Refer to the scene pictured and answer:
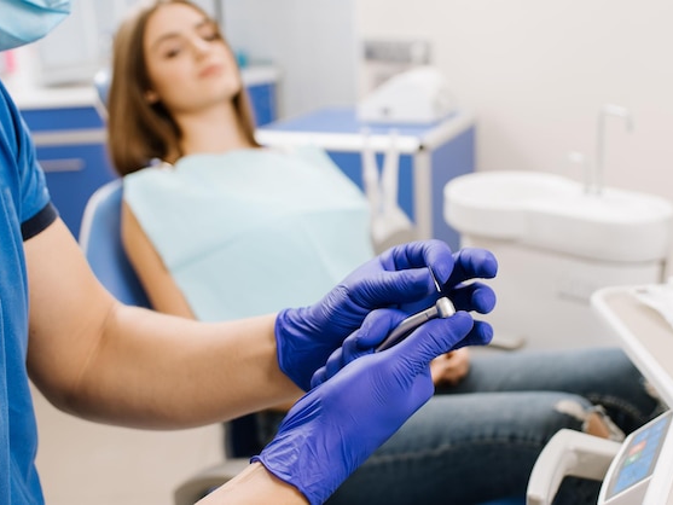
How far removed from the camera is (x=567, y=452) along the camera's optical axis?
37.9 inches

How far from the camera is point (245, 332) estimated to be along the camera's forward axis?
39.5 inches

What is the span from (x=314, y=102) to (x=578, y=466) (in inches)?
113

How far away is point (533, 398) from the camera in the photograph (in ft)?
4.13

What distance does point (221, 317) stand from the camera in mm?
1587

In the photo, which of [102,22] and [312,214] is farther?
[102,22]

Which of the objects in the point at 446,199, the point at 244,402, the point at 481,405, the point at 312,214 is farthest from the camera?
the point at 446,199

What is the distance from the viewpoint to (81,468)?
238 cm

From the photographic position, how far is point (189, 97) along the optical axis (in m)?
1.86

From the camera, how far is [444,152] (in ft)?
8.13

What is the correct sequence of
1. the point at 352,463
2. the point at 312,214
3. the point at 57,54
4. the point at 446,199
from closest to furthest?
the point at 352,463
the point at 312,214
the point at 446,199
the point at 57,54

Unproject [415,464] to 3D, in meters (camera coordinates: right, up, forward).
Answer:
(0.12, -0.32, 1.20)

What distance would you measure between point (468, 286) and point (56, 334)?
501 mm

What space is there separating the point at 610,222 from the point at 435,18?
46.9 inches

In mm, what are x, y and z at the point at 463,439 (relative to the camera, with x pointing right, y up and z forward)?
(192, -282, 1210)

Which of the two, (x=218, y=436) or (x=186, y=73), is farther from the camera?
(x=218, y=436)

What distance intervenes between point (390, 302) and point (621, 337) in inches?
13.0

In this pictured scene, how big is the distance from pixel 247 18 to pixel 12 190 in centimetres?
296

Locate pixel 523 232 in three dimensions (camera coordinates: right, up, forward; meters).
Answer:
(0.47, 0.05, 1.99)

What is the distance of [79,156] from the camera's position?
324cm

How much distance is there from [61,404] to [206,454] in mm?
1430

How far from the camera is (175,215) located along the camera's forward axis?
1.67 meters

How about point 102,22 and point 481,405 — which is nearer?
point 481,405
